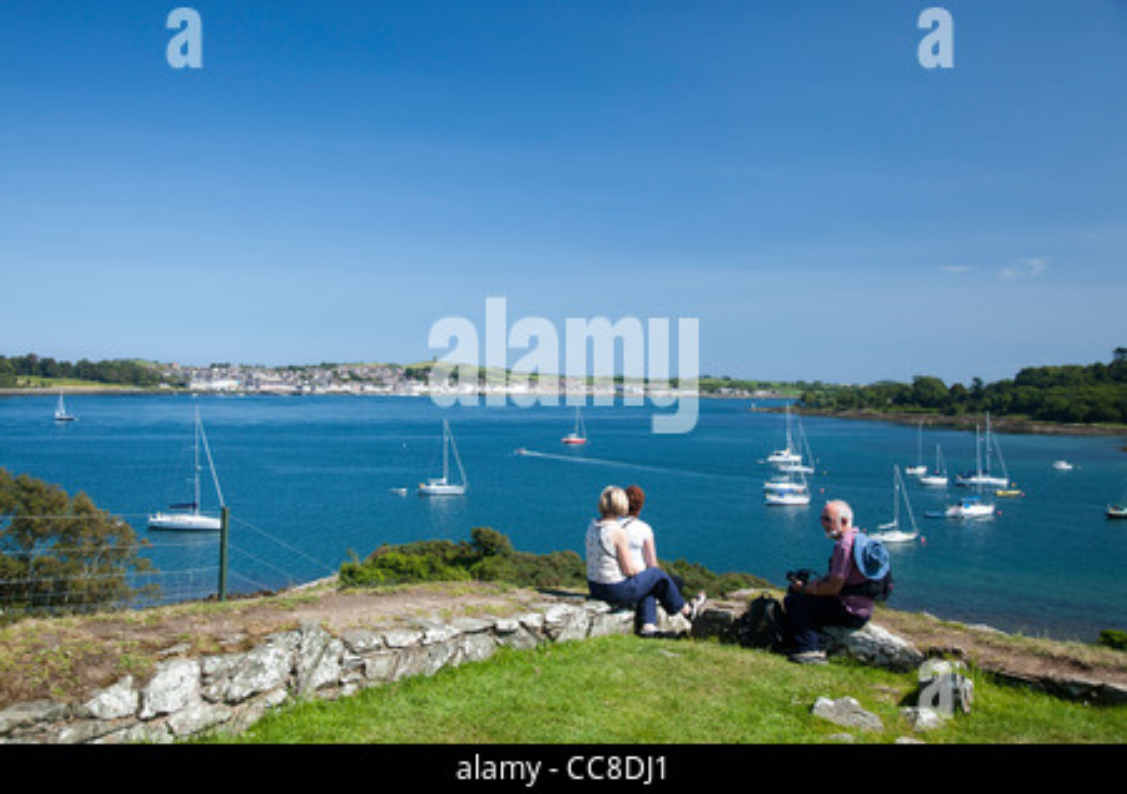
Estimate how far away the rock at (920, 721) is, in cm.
578.5
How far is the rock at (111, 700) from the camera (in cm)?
485.5
